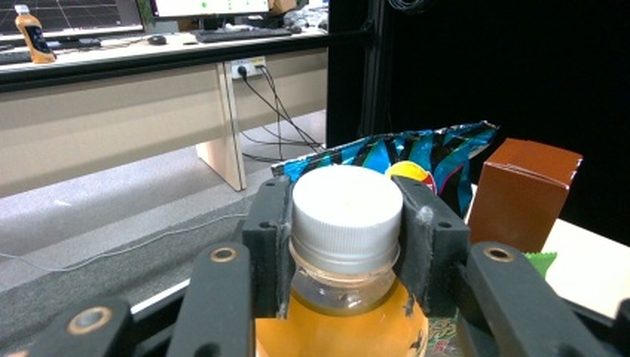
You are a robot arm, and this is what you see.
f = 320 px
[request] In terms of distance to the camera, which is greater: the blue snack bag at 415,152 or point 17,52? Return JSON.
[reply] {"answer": "point 17,52"}
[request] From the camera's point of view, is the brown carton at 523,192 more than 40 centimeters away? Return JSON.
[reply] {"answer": false}
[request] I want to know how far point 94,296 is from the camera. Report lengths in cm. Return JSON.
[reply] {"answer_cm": 113.3}
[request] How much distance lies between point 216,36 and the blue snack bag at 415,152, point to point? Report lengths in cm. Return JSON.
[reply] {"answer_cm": 141.9}
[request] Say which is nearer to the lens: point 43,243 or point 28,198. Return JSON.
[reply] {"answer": "point 43,243"}
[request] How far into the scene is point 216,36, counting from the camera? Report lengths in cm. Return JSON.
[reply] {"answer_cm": 142.5}
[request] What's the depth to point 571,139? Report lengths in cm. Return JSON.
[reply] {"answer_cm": 93.3}
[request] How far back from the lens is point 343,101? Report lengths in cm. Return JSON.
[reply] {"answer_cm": 136.0}
